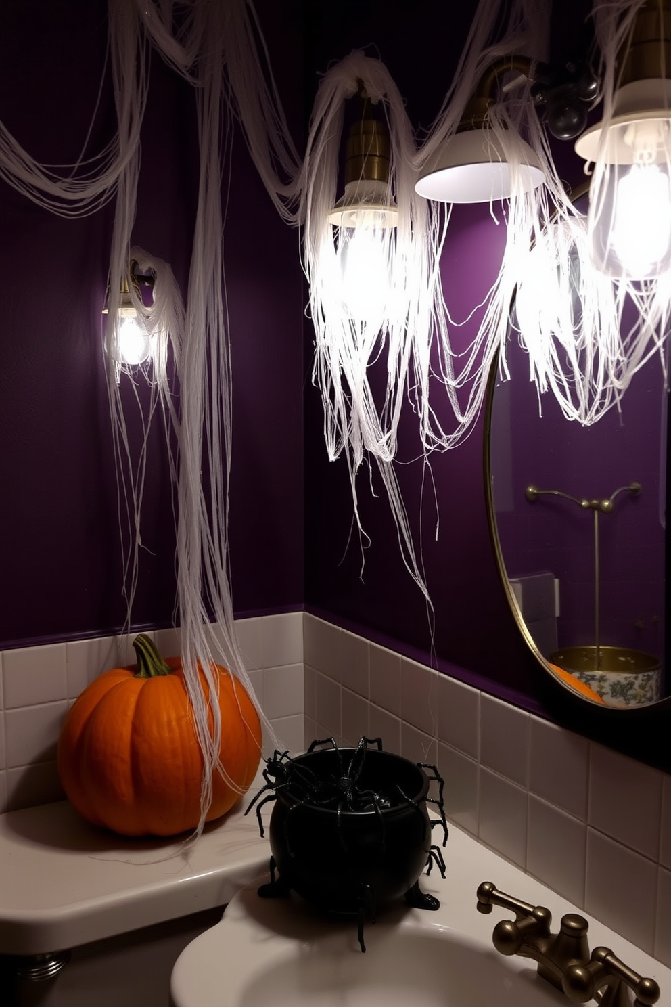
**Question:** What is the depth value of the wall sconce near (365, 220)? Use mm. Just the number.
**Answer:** 1272

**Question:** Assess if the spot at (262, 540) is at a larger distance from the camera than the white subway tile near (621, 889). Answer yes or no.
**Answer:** yes

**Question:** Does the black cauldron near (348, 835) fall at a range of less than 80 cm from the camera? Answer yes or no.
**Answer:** no

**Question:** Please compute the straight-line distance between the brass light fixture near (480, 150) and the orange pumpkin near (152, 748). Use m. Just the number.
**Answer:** 0.736

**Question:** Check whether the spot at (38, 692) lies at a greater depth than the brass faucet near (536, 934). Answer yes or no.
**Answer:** yes

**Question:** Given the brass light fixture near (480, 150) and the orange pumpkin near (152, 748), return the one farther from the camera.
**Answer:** orange pumpkin

